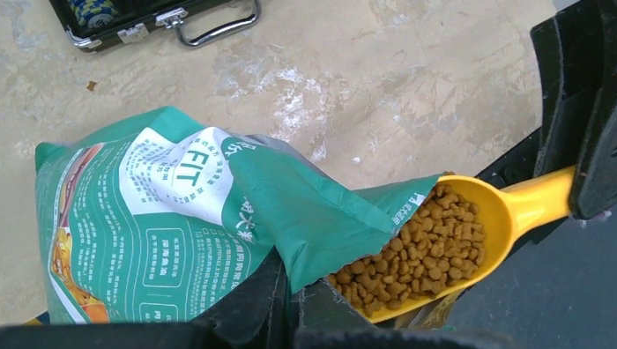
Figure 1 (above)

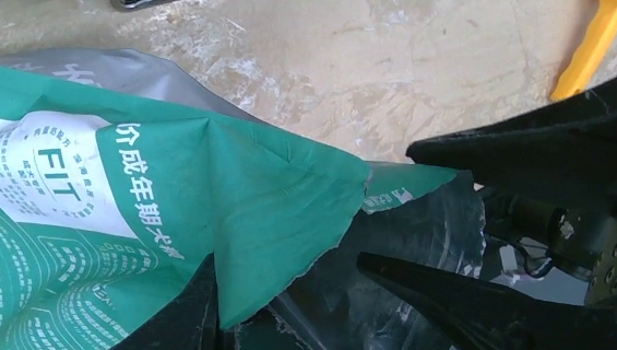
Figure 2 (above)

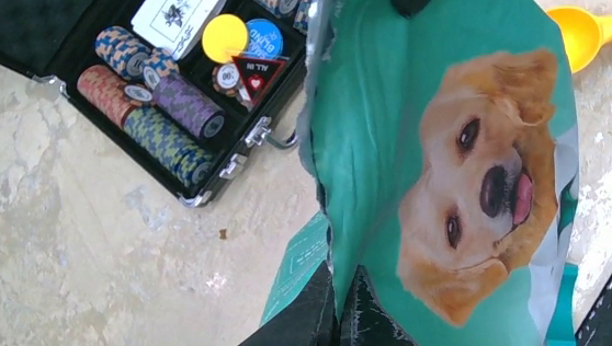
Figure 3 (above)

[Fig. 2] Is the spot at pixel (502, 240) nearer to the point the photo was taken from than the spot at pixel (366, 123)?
yes
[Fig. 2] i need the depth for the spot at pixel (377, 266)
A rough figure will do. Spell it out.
one hundred seventy-eight millimetres
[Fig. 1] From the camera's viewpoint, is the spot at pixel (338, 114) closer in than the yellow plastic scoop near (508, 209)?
no
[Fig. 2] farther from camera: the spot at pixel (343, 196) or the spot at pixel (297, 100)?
the spot at pixel (297, 100)
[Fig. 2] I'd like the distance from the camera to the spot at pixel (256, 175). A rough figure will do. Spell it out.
one hundred twenty-nine millimetres
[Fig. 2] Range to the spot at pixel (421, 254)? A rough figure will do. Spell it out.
two hundred ten millimetres
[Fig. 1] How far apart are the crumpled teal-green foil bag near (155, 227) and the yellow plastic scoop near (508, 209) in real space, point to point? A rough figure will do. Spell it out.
one hundred seventy millimetres
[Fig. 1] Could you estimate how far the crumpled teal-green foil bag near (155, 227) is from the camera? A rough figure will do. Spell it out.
one hundred sixty-nine millimetres
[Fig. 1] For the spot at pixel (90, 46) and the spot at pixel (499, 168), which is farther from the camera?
the spot at pixel (499, 168)
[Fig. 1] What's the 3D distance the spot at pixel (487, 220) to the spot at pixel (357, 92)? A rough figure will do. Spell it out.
three hundred nine millimetres
